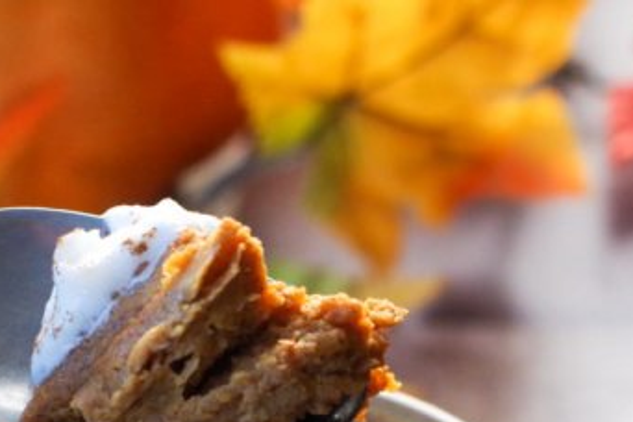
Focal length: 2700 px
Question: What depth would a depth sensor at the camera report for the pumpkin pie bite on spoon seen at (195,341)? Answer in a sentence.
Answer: In camera coordinates, the pumpkin pie bite on spoon seen at (195,341) has a depth of 298 mm.

